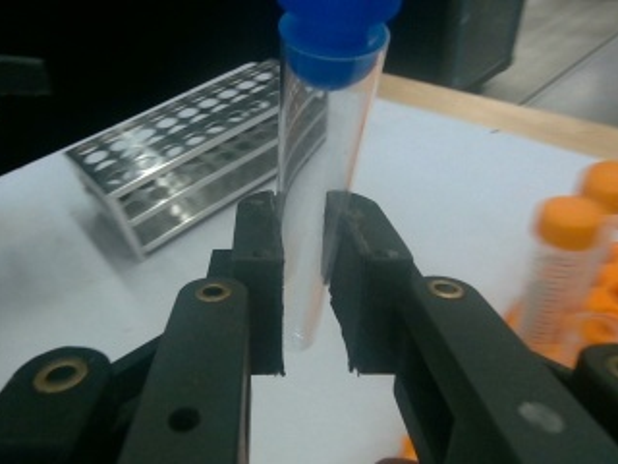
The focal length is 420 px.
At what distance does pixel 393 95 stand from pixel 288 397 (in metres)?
0.45

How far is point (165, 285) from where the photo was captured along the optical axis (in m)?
0.33

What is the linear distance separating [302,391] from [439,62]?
1.54m

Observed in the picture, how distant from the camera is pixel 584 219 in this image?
15.3 centimetres

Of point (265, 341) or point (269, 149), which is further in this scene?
point (269, 149)

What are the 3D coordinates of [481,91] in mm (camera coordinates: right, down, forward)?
(772, -631, 1954)

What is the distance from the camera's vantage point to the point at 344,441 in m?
0.23

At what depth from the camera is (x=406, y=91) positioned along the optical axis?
0.58 meters

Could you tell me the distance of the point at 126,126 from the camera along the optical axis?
37.6 cm

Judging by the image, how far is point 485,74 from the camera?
1869 mm

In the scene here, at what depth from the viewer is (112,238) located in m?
0.37

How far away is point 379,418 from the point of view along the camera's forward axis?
238mm

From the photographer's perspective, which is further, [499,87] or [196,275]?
[499,87]

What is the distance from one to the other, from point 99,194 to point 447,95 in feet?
1.45

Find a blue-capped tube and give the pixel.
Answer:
(319, 174)

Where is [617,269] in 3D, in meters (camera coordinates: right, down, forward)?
(0.165, 0.020, 0.240)

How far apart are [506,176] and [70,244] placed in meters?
0.40

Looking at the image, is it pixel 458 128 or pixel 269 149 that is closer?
pixel 269 149
